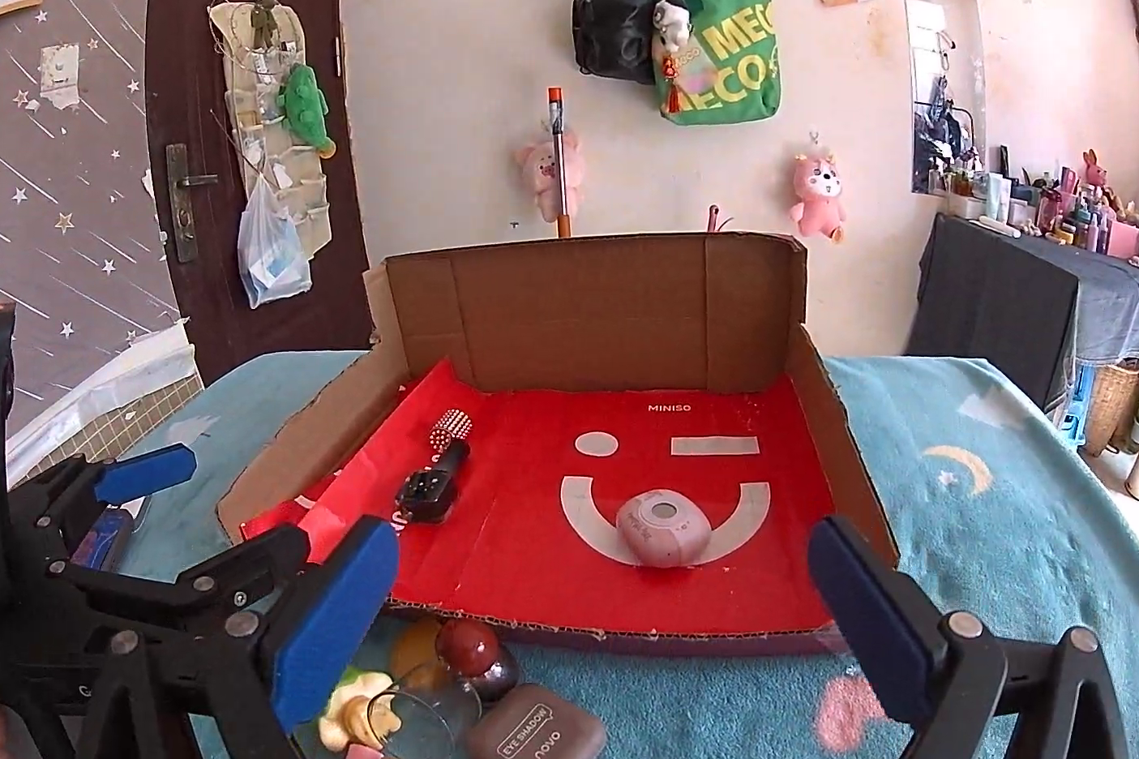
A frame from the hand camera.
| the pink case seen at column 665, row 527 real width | 47 mm |
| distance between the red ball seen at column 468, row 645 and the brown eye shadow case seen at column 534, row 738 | 48 mm |
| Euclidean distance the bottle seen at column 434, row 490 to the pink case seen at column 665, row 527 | 147 mm |
